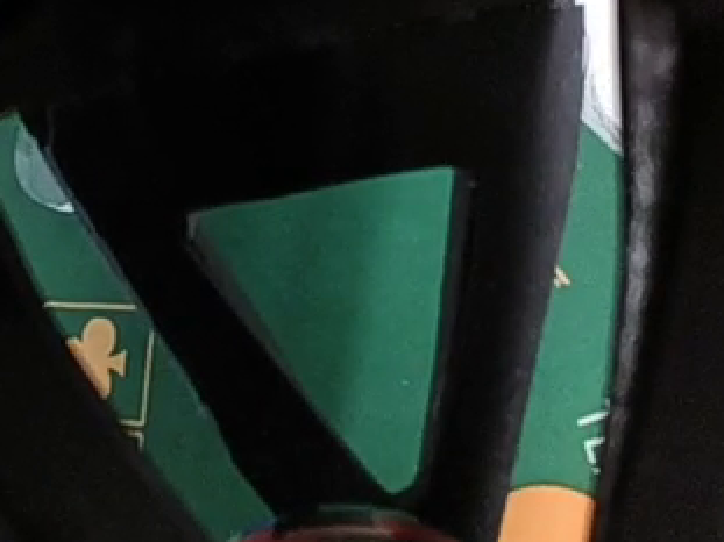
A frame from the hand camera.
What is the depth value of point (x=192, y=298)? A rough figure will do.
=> 9 cm.
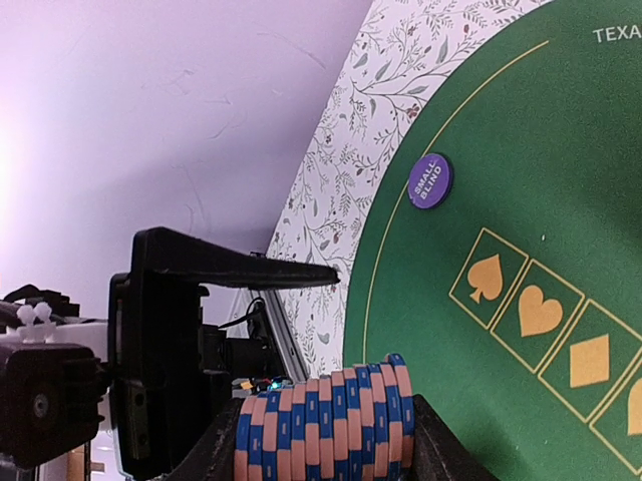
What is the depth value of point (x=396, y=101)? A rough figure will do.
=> 33 cm.
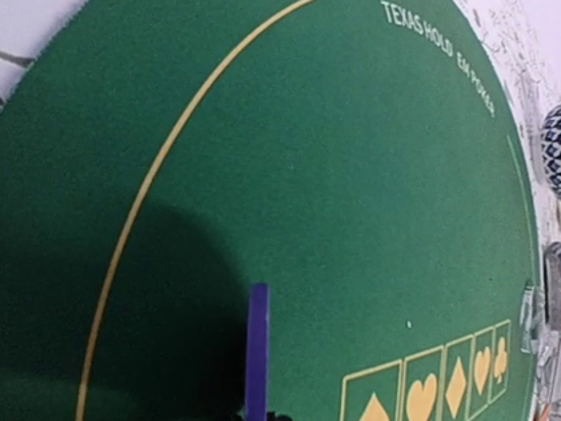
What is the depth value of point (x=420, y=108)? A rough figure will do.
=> 21 cm.
